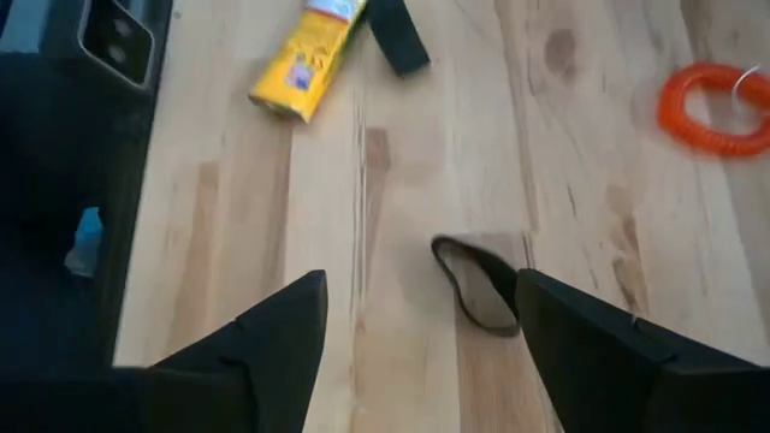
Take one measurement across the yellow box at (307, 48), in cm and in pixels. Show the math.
Real size ~ 3.2 cm
Edges: (289, 38), (338, 66)
Size in pixels = sqrt((338 - 289)**2 + (66 - 38)**2) = 56 px
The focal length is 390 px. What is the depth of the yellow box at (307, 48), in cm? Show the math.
Depth = focal length * real size / size in pixels = 390 * 3.2 / 56 = 22.3 cm
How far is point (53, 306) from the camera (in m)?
0.22
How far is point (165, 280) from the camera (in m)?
0.22
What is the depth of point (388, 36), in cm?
20.7
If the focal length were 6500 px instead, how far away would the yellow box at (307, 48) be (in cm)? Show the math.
Depth = focal length * real size / size in pixels = 6500 * 3.2 / 56 = 371.4 cm
